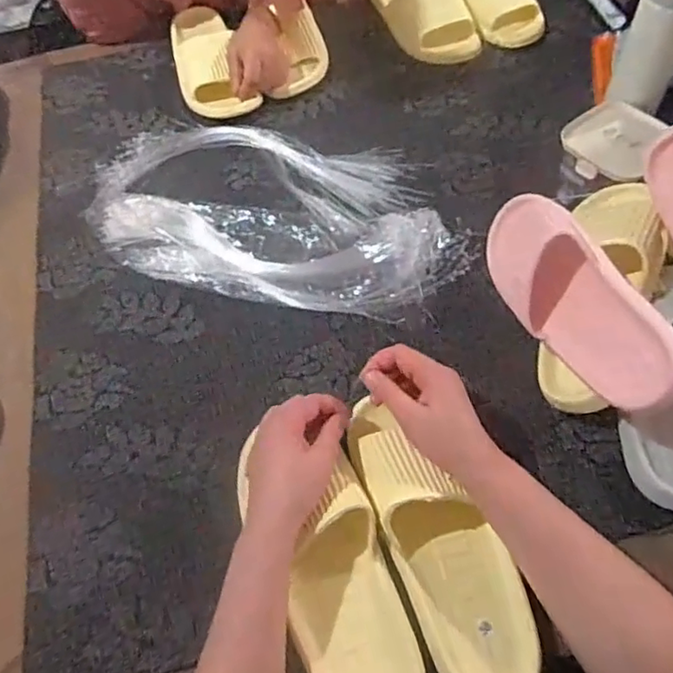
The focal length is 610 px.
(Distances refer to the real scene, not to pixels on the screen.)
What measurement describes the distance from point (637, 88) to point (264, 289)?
1.611ft

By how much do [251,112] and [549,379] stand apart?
1.836 ft

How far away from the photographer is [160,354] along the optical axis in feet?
2.203

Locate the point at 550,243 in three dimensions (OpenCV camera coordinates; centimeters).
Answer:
(19.4, -8.5, 55.0)

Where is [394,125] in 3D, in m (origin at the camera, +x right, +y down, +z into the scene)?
(0.080, -0.292, 0.823)

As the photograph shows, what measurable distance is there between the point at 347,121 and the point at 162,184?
269 mm

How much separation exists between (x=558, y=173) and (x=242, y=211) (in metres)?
0.400

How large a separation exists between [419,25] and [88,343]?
649mm

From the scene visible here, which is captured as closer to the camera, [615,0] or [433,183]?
[433,183]

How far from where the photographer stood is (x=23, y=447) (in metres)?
0.625

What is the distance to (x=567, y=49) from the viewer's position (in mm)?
886

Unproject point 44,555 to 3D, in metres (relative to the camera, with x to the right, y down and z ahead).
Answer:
(-0.270, 0.201, 0.573)

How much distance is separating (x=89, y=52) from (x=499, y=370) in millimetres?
817

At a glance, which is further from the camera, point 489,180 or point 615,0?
point 615,0

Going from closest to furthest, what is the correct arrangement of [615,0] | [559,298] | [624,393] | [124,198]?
[624,393], [559,298], [124,198], [615,0]

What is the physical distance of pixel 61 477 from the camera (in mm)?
605

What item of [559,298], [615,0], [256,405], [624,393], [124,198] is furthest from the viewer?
[615,0]

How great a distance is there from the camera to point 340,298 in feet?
2.227

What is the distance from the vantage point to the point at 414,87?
853 millimetres

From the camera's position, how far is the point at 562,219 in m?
0.576

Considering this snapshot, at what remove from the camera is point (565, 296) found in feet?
1.864

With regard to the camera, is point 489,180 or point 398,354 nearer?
point 398,354

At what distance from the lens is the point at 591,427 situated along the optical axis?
588 mm
